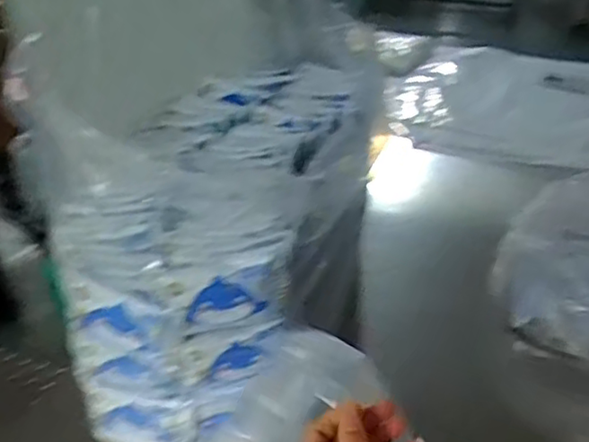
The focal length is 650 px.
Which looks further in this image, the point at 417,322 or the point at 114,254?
the point at 417,322

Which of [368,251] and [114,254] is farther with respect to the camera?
[368,251]

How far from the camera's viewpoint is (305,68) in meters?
1.090

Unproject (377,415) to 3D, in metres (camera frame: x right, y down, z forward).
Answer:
(0.059, 0.137, 0.454)

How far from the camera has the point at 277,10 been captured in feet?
3.373

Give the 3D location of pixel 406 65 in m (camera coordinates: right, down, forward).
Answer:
(0.318, -0.443, 1.856)

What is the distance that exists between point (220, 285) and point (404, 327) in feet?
1.749

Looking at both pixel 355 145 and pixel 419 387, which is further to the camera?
pixel 419 387

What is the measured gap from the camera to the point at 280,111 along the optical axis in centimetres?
98.9

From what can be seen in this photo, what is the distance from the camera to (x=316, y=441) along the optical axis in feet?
1.373

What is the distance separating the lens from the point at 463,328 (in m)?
1.077

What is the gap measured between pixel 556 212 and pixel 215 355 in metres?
0.686

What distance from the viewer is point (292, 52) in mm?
1082

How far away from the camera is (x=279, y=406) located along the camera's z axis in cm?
48.8

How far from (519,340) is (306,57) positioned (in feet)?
1.867

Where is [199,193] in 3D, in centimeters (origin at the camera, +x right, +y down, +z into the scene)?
(-11.3, -3.3, 77.9)

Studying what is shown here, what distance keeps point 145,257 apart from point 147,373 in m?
0.132

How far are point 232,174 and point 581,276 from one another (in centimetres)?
50.2

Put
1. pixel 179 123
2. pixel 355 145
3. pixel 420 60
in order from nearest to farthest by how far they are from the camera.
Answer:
pixel 355 145, pixel 179 123, pixel 420 60

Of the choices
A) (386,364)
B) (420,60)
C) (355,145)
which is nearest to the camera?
(355,145)

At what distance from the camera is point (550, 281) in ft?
2.873

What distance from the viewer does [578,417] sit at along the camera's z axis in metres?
0.994

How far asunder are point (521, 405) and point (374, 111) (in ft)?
1.747
